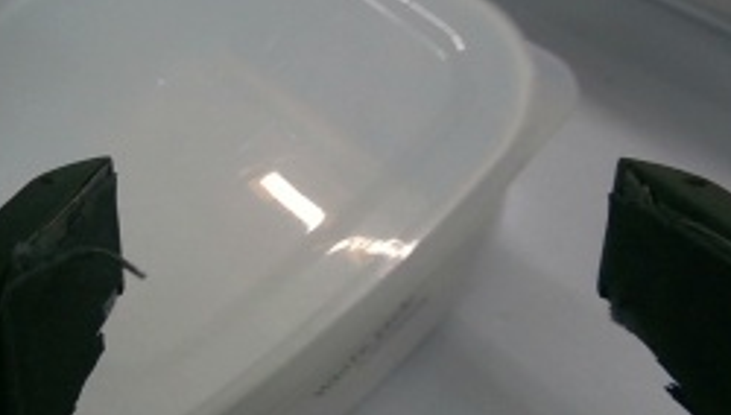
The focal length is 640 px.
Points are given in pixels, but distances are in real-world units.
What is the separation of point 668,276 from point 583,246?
8.0 cm

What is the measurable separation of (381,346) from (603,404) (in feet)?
0.168

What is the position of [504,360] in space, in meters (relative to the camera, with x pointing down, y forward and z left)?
(0.036, 0.158, -0.032)

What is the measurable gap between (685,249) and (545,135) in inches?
3.96

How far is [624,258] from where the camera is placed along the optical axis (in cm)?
9.8

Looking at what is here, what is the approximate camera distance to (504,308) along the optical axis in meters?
0.164

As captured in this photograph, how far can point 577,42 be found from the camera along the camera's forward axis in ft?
0.652

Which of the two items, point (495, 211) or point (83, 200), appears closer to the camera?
point (83, 200)

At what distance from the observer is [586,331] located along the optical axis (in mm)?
159

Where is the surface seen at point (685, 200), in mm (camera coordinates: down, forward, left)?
(-1, 87, -42)

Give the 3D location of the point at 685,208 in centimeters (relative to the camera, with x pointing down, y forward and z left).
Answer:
(0.0, 8.7, -4.1)

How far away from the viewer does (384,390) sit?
15.7 centimetres

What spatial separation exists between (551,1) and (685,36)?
0.041m

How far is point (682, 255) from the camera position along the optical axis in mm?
86

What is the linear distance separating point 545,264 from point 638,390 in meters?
0.035

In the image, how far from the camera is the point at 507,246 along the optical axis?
171mm

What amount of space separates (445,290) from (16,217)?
0.389 feet

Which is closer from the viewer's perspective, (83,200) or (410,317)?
(83,200)

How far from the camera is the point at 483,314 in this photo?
163mm

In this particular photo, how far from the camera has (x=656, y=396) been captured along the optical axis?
15.1 centimetres
